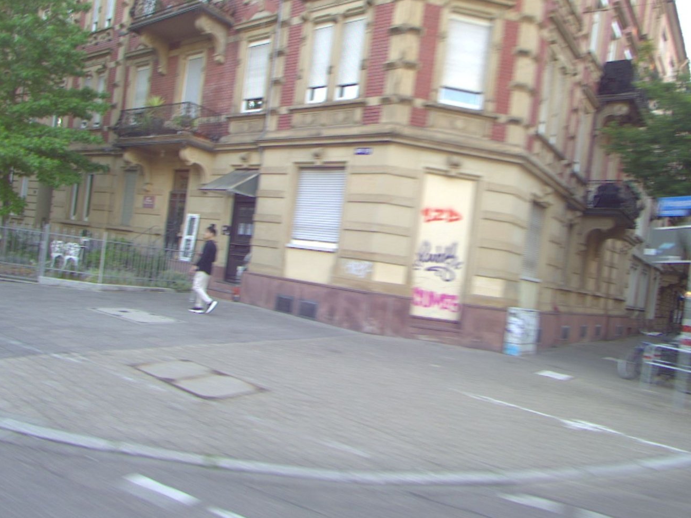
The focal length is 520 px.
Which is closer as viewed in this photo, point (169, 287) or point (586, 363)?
point (586, 363)

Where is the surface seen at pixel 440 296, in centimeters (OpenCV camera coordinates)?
(219, 84, 1198)

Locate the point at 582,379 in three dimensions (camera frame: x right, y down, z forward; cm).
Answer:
(465, 226, 1005)

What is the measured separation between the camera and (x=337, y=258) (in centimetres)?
1222

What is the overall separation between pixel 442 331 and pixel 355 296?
6.86 ft

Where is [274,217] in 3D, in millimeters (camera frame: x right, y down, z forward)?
(-1829, -1038, 13666)

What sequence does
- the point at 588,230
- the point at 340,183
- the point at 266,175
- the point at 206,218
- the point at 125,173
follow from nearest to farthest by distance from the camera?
the point at 340,183
the point at 266,175
the point at 206,218
the point at 588,230
the point at 125,173

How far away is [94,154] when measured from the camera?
63.5 feet

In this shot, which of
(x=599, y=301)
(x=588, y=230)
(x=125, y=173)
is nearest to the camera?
(x=588, y=230)

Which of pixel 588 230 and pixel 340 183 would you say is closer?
pixel 340 183

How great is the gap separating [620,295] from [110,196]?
2200 centimetres

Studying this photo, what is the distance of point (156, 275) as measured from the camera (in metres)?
14.5

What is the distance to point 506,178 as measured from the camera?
1200cm

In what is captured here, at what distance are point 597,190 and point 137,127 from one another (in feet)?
49.7

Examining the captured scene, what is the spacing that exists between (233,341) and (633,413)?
635 centimetres

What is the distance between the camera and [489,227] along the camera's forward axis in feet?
39.2

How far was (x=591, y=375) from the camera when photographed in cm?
1076

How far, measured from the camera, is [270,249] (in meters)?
13.6

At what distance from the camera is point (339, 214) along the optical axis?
12583 mm

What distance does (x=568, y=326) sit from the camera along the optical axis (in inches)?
654

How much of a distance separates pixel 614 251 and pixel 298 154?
15.0m

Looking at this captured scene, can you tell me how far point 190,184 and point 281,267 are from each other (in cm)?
484
